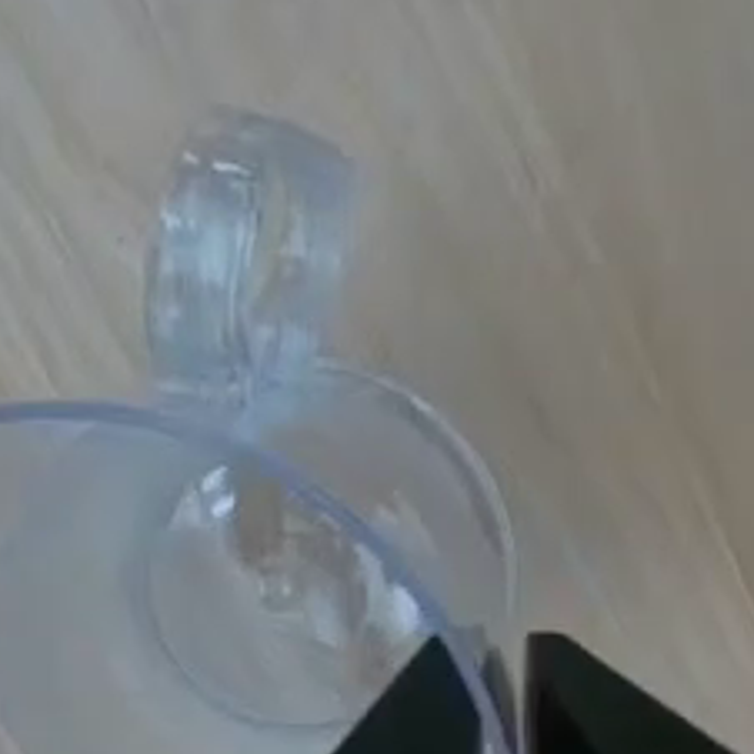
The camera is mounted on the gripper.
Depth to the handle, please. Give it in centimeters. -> 15.7 cm
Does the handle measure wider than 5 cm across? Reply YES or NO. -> NO
